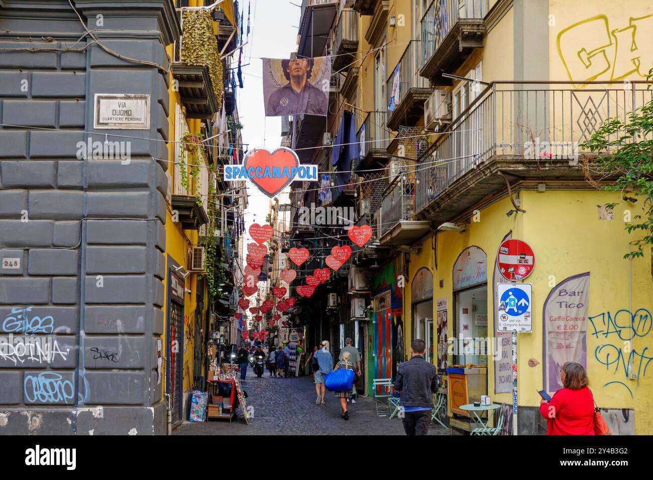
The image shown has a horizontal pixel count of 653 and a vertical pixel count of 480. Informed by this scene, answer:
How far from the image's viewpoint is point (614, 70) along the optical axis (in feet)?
46.4

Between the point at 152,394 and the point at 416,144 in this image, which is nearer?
the point at 152,394

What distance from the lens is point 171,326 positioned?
16.1 m

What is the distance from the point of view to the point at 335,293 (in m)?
36.8

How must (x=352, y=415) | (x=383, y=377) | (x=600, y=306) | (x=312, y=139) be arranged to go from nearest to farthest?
(x=600, y=306), (x=352, y=415), (x=383, y=377), (x=312, y=139)

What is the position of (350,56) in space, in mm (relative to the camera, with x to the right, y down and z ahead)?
(947, -7138, 32094)

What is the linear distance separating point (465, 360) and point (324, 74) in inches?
283

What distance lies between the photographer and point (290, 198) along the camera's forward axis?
238ft

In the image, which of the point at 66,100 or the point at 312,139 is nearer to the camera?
the point at 66,100

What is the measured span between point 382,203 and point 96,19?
12.9 metres

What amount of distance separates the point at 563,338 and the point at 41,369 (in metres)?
8.11

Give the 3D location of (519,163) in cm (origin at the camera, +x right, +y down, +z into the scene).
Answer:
(308, -122, 1321)

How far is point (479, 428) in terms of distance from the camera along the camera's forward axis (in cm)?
1438

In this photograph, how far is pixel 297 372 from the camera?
43.2 m

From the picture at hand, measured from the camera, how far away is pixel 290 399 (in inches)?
991

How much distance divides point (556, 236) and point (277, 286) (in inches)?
2310

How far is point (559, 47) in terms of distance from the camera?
1419cm

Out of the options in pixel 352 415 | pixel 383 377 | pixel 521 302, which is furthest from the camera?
pixel 383 377

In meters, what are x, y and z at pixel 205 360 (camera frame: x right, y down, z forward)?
(-3.76, 3.75, 25.70)

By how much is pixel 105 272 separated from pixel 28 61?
10.9 feet

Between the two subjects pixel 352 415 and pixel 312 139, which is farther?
pixel 312 139

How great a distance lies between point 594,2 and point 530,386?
21.8ft

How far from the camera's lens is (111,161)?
472 inches
